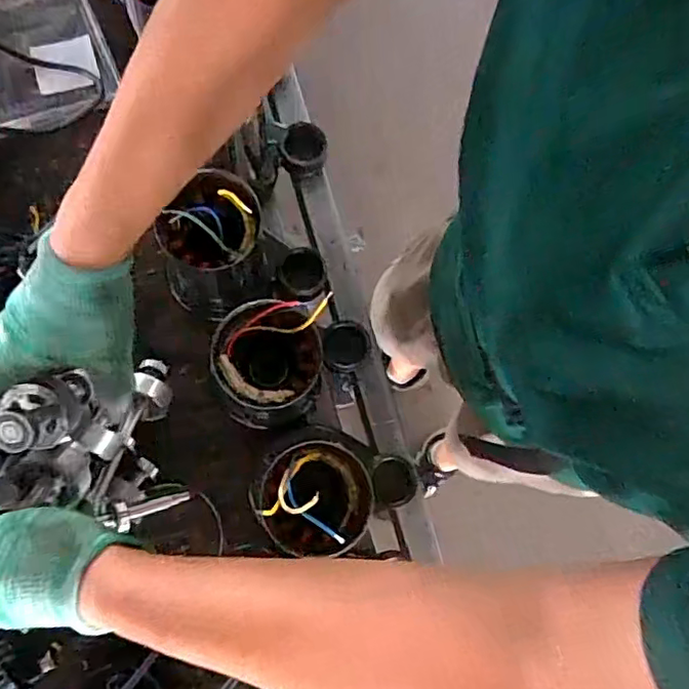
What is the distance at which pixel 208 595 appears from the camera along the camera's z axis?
335 millimetres

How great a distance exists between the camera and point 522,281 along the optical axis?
373 millimetres

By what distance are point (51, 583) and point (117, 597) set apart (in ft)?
0.13

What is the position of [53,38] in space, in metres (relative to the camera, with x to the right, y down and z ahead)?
(-0.357, -0.376, 0.735)

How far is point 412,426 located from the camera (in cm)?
141.6

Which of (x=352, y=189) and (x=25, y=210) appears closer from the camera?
(x=25, y=210)

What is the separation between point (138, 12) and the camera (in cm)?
56.3

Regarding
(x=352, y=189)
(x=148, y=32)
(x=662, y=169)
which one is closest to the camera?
(x=662, y=169)

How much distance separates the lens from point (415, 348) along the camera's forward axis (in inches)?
31.40

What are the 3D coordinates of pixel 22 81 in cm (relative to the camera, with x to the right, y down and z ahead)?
(-36.5, -29.7, 67.6)

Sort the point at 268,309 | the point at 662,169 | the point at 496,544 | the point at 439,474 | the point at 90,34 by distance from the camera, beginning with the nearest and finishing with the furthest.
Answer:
the point at 662,169 < the point at 268,309 < the point at 90,34 < the point at 496,544 < the point at 439,474

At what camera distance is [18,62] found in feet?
2.21

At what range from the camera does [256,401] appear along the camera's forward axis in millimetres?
520

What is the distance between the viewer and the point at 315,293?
65.7 cm

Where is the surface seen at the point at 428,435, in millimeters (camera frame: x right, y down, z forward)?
(198, 215, 1413)

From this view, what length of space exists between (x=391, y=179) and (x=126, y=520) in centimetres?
120.1

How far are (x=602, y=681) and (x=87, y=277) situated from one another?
1.173ft

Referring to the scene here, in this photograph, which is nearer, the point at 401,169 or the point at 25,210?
the point at 25,210

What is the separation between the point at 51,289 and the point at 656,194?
0.34 metres

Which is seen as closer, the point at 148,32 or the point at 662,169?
the point at 662,169

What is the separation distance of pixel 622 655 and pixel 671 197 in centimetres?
20.8

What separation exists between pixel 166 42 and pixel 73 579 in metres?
0.32

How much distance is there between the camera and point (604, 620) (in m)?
0.29
